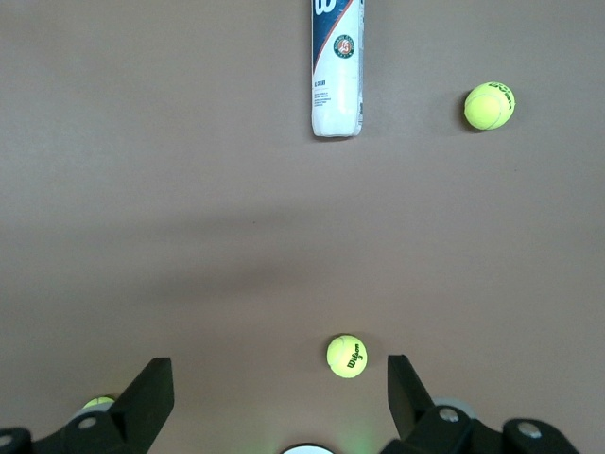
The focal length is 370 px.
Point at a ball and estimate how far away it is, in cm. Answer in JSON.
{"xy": [490, 103], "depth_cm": 51.5}
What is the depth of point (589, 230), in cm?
59.6
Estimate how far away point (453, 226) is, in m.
0.602
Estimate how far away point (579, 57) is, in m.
0.547
